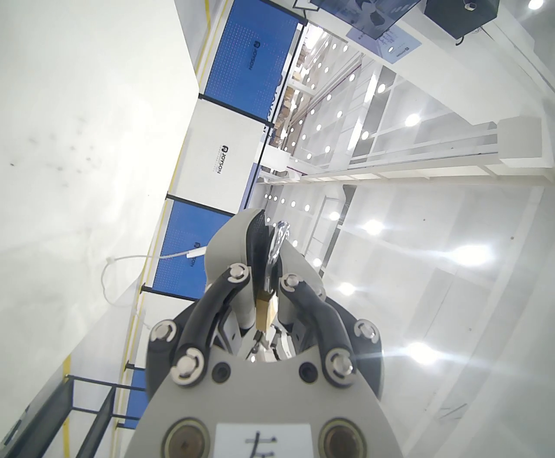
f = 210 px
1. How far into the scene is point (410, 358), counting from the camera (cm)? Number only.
513.2
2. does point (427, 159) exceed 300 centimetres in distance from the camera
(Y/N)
Y
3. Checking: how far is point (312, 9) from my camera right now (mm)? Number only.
1947
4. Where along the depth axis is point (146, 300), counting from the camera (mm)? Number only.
3260
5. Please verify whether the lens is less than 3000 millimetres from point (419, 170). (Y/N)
N
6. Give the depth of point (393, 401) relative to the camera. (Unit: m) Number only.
5.197
